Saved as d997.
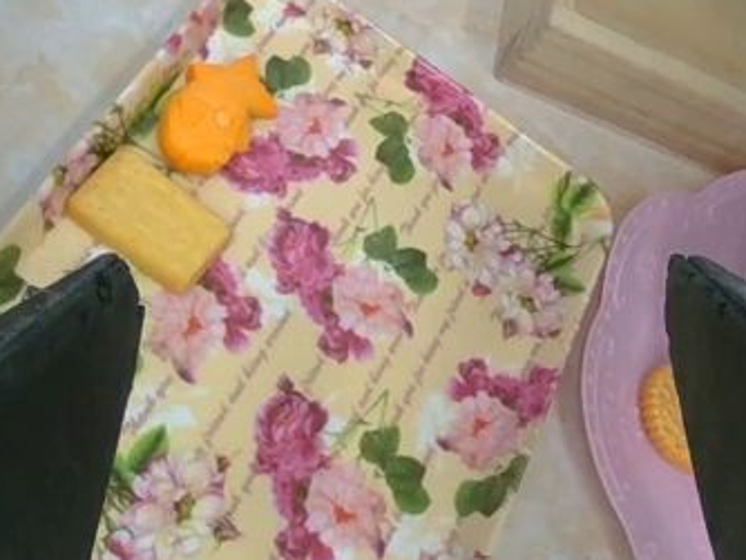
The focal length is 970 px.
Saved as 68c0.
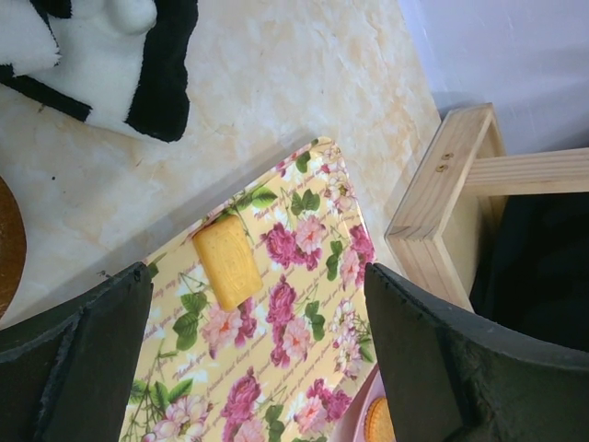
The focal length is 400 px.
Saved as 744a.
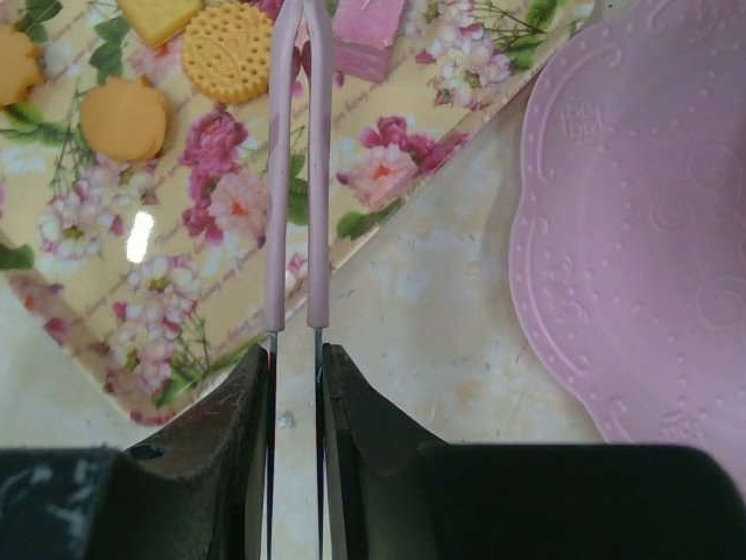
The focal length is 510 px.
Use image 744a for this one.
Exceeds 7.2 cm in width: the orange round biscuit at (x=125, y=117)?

Nope

